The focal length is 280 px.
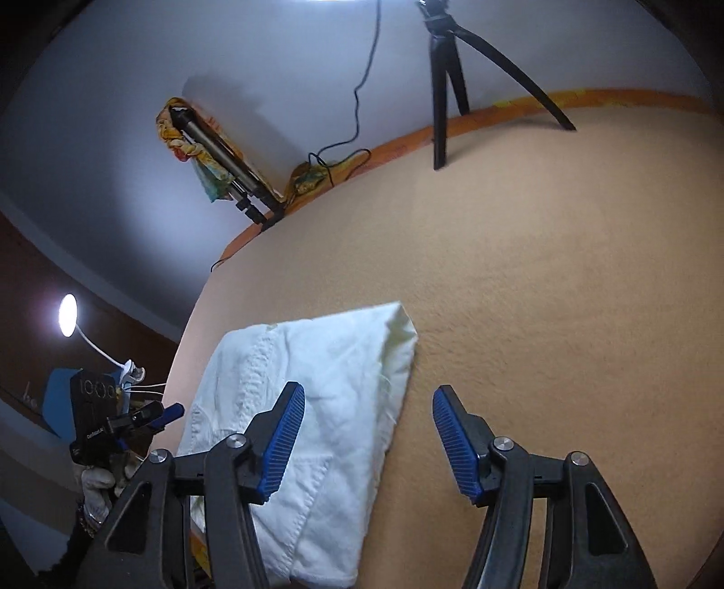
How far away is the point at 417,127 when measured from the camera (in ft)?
1.201

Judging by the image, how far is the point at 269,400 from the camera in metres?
0.206

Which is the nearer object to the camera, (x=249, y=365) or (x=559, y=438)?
(x=559, y=438)

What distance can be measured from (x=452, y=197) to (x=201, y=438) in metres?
0.339

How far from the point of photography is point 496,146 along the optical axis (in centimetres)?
22.8

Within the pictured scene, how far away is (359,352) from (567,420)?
0.127m

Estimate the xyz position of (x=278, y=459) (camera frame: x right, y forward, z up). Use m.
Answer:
(-0.026, 0.076, -0.046)

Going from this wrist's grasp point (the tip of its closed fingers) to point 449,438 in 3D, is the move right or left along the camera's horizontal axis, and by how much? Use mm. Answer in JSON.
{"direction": "right", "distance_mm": 30}

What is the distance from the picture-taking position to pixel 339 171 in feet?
1.412

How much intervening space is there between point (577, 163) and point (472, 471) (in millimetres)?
237

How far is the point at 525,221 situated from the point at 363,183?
24.2 centimetres

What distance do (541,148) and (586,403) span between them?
0.217m

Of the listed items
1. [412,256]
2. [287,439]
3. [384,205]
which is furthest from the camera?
[384,205]

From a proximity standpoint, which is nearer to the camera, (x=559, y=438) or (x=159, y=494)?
(x=159, y=494)

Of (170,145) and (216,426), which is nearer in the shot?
(216,426)

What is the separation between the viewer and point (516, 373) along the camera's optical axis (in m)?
0.132

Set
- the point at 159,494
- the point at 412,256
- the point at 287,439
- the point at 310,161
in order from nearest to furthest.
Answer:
the point at 159,494, the point at 287,439, the point at 412,256, the point at 310,161

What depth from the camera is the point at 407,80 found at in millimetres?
302

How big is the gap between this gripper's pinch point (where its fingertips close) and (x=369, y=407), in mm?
32

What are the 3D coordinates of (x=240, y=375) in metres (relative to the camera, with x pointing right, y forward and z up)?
(-0.114, 0.242, -0.059)

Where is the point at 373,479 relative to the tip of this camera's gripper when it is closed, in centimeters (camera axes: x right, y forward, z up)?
(0.6, 1.0, -5.8)

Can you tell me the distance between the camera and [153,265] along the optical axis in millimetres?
864

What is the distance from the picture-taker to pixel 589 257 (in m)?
0.126

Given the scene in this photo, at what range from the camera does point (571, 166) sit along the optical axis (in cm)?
15.7

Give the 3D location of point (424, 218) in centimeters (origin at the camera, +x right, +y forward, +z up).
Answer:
(5.6, 24.2, 8.5)

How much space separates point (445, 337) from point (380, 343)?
0.138 feet

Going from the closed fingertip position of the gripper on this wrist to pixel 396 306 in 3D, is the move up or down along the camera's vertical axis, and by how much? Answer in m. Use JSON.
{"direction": "up", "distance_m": 0.040}
